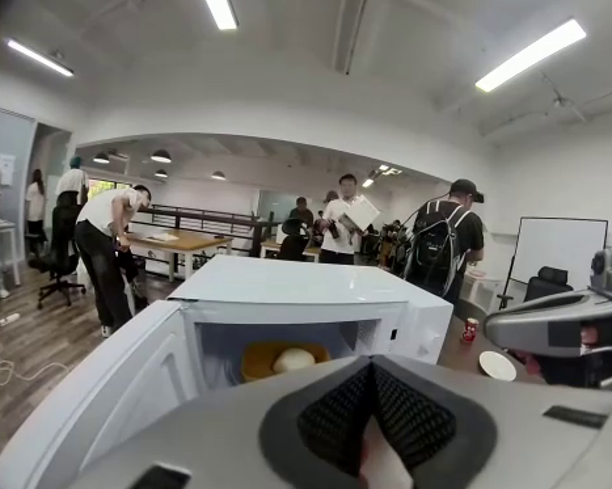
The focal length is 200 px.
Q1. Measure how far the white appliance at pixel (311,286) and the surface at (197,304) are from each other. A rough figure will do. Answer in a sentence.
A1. The 3D distance between the white appliance at pixel (311,286) and the surface at (197,304) comes to 16 centimetres.

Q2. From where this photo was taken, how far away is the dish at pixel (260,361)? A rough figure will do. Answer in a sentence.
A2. Relative to the camera, the dish at pixel (260,361) sits at a depth of 35 centimetres.

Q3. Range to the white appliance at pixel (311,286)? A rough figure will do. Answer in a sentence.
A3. Looking through the camera, the white appliance at pixel (311,286) is about 31 centimetres away.

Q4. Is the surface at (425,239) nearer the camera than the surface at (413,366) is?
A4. no

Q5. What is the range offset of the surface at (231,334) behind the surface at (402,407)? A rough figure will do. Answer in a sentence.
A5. Behind the surface at (402,407), at a greater camera distance, sits the surface at (231,334), by 39 centimetres.

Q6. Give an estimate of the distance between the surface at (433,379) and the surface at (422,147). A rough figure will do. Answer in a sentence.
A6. The surface at (422,147) lies at a distance from the surface at (433,379) of about 301 centimetres.

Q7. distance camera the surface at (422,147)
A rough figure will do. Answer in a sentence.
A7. From the look of it, the surface at (422,147) is 226 centimetres from the camera.

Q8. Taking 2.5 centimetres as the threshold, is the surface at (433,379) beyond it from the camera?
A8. yes

